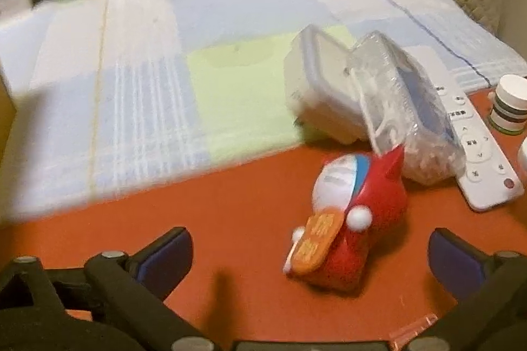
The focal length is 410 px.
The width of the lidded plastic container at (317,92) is 1.4 in.
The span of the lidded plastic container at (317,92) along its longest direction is 2.8 in.
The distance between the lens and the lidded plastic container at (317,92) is 8.4 in.
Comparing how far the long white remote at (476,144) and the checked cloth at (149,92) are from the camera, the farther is the checked cloth.
